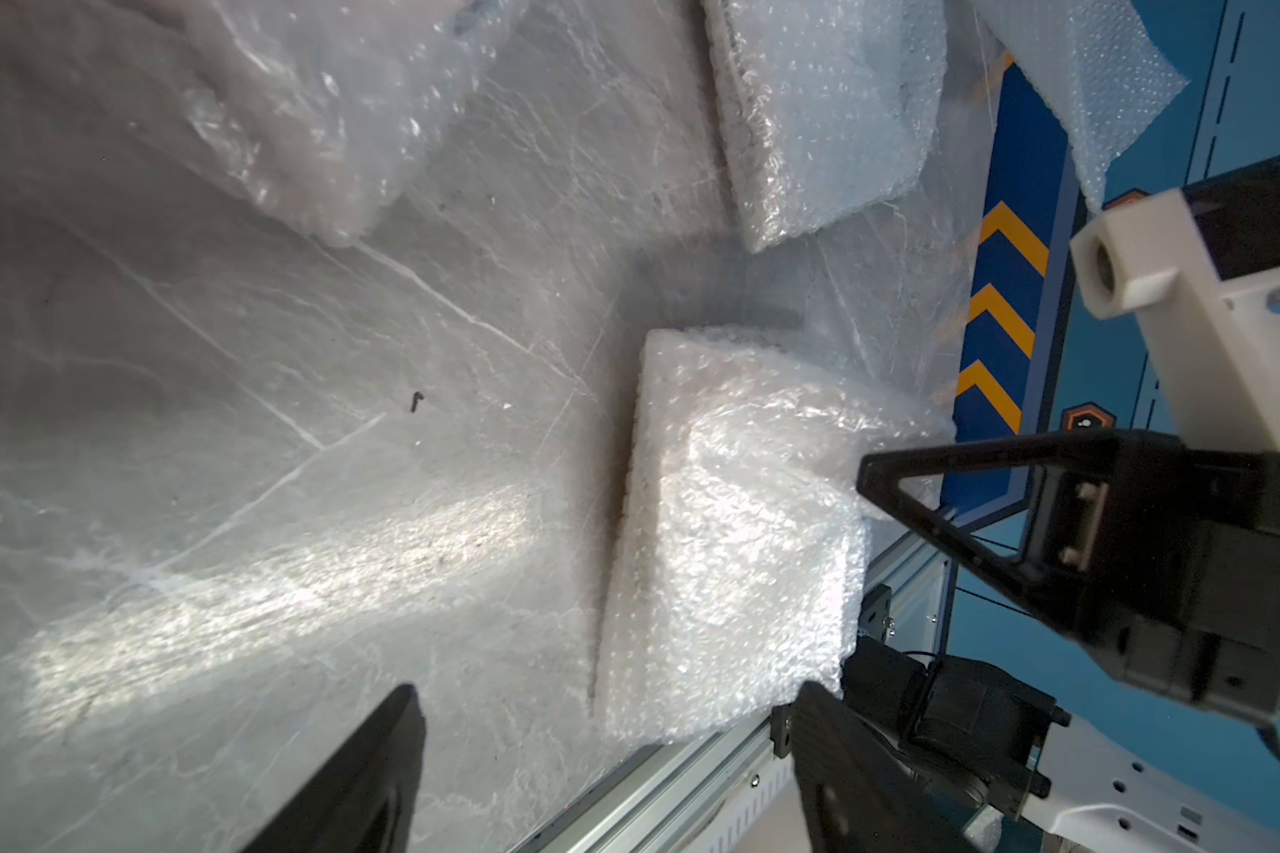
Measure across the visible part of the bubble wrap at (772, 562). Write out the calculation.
True size ≈ 16.9 cm
Opposite edges: (750, 713), (803, 358)
Size in pixels = sqrt((803 - 750)^2 + (713 - 358)^2) = 359 px
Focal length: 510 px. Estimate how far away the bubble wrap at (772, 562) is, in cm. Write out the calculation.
Distance = focal length * true size / size in pixels = 510 * 16.9 / 359 = 24.0 cm
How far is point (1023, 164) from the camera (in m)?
0.544
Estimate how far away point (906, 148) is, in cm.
26.3
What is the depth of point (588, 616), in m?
0.248
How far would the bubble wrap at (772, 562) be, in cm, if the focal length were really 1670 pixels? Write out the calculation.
Distance = focal length * true size / size in pixels = 1670 * 16.9 / 359 = 78.6 cm
